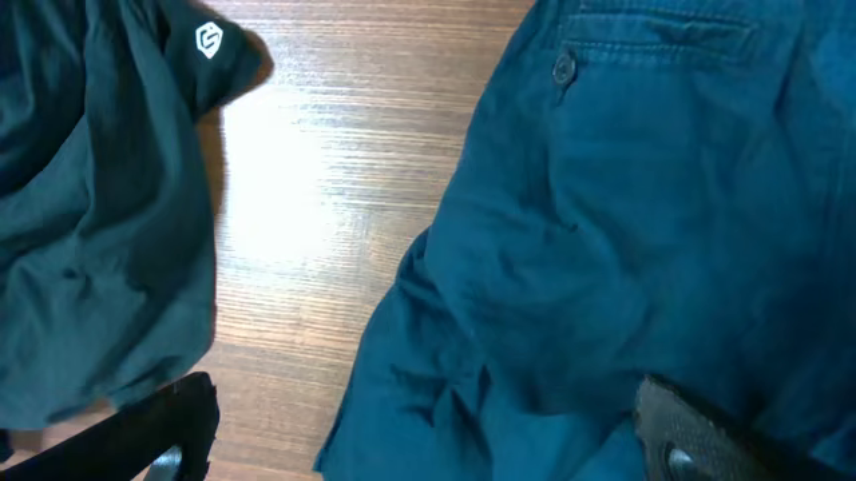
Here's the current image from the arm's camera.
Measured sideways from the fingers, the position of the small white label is thirteen centimetres to the left.
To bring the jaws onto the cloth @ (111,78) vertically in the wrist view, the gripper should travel five centimetres up.
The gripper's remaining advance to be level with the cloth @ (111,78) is eighteen centimetres.
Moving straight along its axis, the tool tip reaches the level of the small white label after twenty-one centimetres.
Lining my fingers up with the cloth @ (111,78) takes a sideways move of eighteen centimetres to the left.
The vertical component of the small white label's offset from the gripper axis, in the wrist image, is seven centimetres up.
